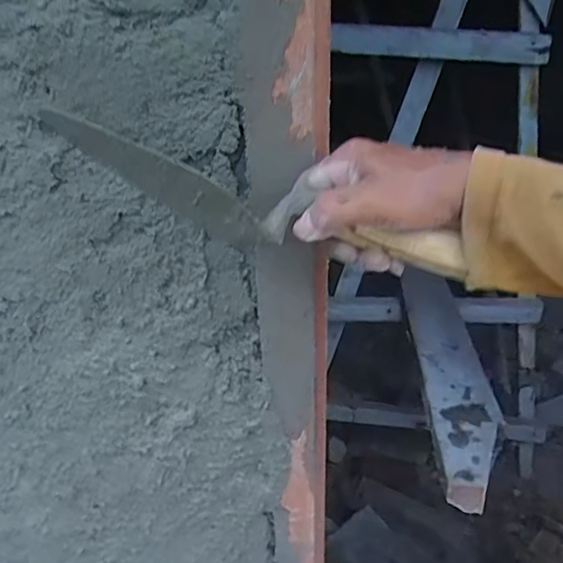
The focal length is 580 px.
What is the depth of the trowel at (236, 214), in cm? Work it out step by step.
Endpoints: (82, 152), (461, 241)
True size ≈ 25.1 cm
Size in pixels = √((461 − 82)² + (241 − 152)²) = 389 px
Depth = focal length × true size ÷ size in pixels = 580 × 25.1 ÷ 389 = 37.4 cm
